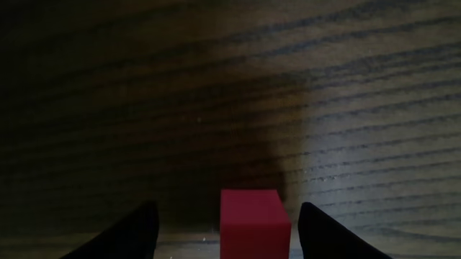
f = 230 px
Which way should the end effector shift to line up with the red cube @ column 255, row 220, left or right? Right.
